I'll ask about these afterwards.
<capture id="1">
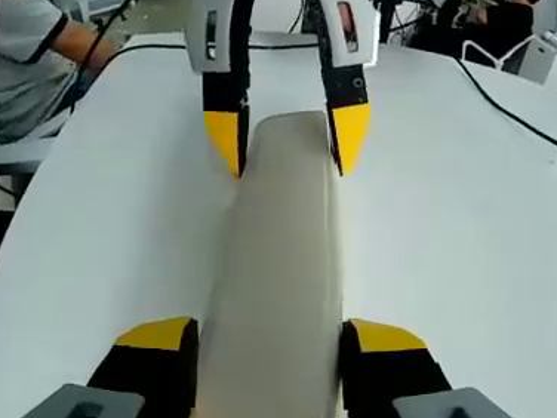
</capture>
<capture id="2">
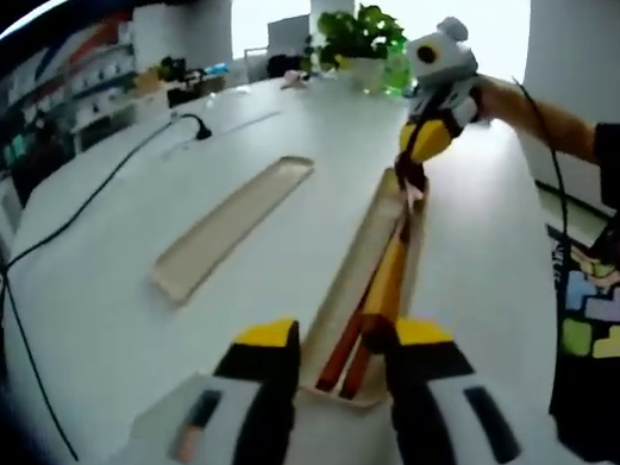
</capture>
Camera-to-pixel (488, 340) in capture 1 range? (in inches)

5.8in

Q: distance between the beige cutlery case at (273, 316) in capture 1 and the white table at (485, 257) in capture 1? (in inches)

6.7in

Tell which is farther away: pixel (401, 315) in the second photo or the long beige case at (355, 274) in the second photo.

the long beige case at (355, 274) in the second photo

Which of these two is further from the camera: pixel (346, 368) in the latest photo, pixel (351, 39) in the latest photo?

pixel (351, 39) in the latest photo

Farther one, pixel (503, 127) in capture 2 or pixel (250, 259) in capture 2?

pixel (503, 127) in capture 2

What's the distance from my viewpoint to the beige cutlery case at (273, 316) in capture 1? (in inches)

4.5in

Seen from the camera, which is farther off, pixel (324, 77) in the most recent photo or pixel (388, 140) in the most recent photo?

pixel (324, 77) in the most recent photo

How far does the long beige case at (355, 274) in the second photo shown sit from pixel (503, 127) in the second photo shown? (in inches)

27.1in

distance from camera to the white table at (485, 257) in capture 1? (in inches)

7.5in

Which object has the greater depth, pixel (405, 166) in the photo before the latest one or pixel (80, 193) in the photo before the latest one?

pixel (405, 166) in the photo before the latest one

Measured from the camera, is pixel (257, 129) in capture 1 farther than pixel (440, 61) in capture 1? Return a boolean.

false

